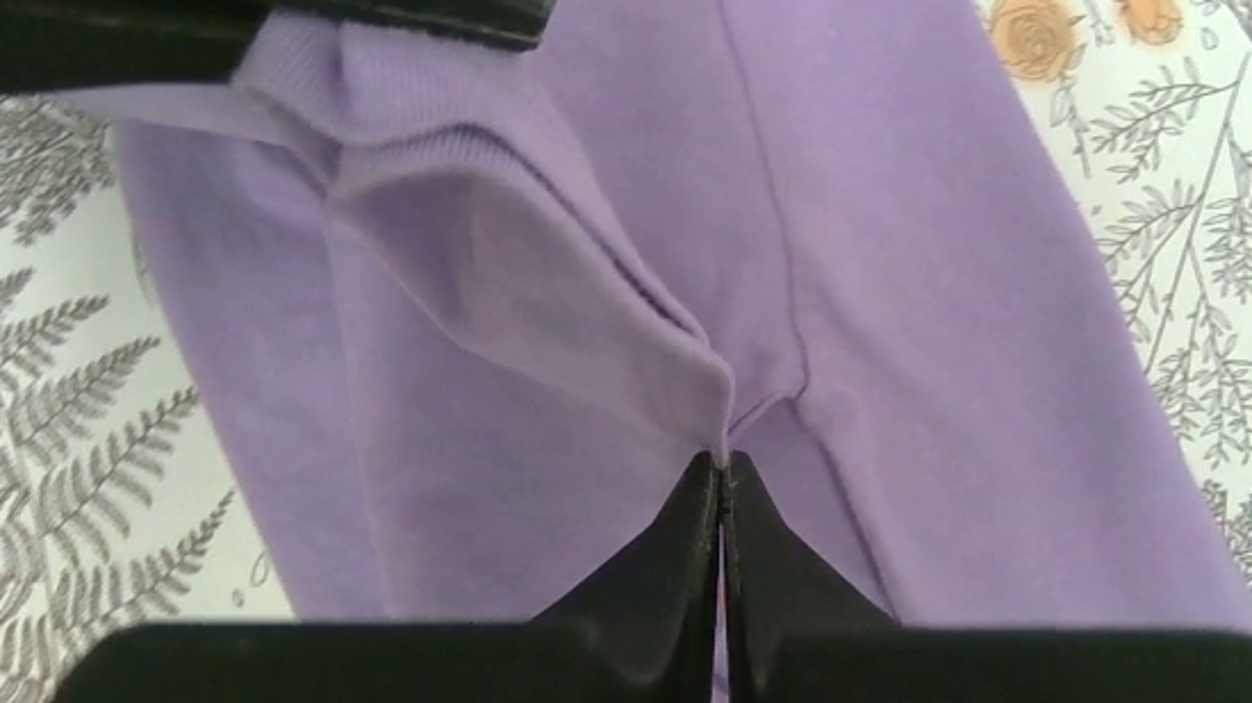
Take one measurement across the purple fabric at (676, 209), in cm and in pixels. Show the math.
Physical span ~ 26.4 cm
Edges: (129, 201), (1078, 215)
Span in pixels = sqrt((1078 - 129)**2 + (215 - 201)**2) = 949 px
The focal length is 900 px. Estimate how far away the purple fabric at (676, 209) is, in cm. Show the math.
Depth = focal length * physical span / span in pixels = 900 * 26.4 / 949 = 25.0 cm
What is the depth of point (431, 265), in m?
0.111
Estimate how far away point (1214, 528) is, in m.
0.260
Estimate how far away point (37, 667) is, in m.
0.231
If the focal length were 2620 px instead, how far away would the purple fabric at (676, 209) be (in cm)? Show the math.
Depth = focal length * physical span / span in pixels = 2620 * 26.4 / 949 = 72.9 cm
